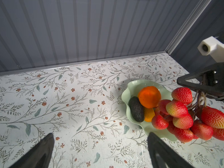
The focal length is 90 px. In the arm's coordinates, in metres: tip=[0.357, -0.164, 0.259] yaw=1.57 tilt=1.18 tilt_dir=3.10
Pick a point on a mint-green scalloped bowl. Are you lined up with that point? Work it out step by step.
Mint-green scalloped bowl: pixel (127, 93)
Going straight down, the gripper lands at: (91, 160)
Gap right in the picture: about 0.129 m
Gap up in the picture: about 0.191 m
Picture right, in the arm's axes = (cos(yaw), sin(yaw)) = (cos(1.57), sin(1.57)) = (0.001, 1.000)
Picture up, in the arm's axes = (-sin(yaw), cos(yaw)) = (-1.000, 0.001)
Move = gap right * picture right + gap up * picture up = 0.129 * (0.001, 1.000) + 0.191 * (-1.000, 0.001) = (-0.191, 0.129) m
Goal = tip + move = (0.357, -0.164) + (-0.191, 0.129) = (0.166, -0.035) m
Length of the move = sqrt((-0.191)^2 + 0.129^2) = 0.230 m
Lined up (within 0.02 m)? 0.230 >= 0.02, so no
